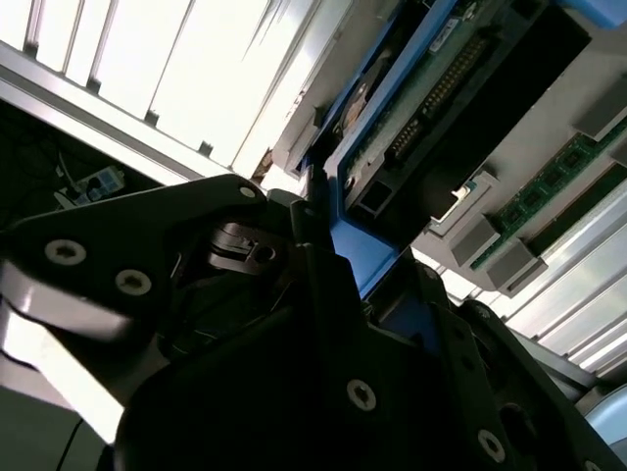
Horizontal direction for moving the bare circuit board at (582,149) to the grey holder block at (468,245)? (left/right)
left
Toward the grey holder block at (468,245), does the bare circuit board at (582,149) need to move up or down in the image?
down
